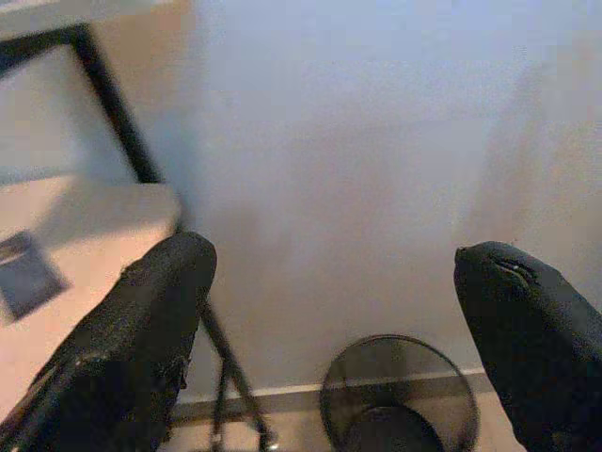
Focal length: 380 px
Q: depth check: the point at column 377, row 29 vs the point at column 99, row 321, which is farther
A: the point at column 377, row 29
Q: Please tell me the depth of the point at column 561, row 322 as seen from the camera. Give it in cm.
A: 6.4 cm
Q: Give me the range from the camera to the point at column 104, row 112. Give it in cm.
A: 37.1 cm
Q: What's the depth of the point at column 519, row 332 in this frame (cm)?
A: 7.1 cm
